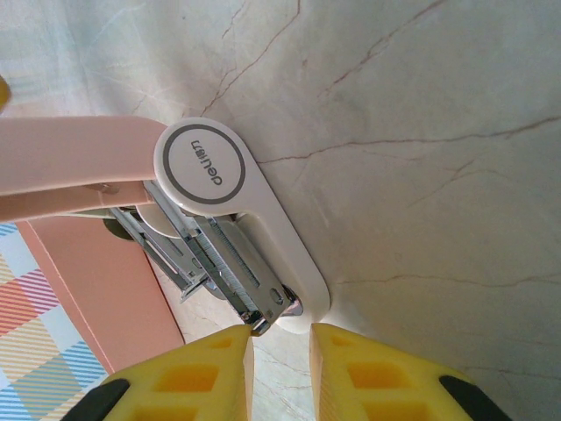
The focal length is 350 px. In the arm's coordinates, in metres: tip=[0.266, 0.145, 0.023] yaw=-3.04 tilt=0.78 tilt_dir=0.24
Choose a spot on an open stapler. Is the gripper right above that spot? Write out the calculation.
Open stapler: at (206, 167)
Where the gripper would land: (300, 325)
Gap right in the image ≈ -0.025 m
Gap up in the image ≈ 0.044 m
Image right, in the arm's axes = (cos(yaw), sin(yaw)) = (cos(-3.04), sin(-3.04)) = (-0.995, -0.101)
Image up, in the arm's axes = (-sin(yaw), cos(yaw)) = (0.101, -0.995)
Move = gap right × image right + gap up × image up = -0.025 × (-0.995, -0.101) + 0.044 × (0.101, -0.995) = (0.029, -0.041) m
New position = tip + move = (0.266, 0.145) + (0.029, -0.041) = (0.295, 0.104) m
Length of the move = √(0.029² + (-0.041)²) = 0.050 m
Lined up (within 0.02 m)? 0.050 ≥ 0.02, so no
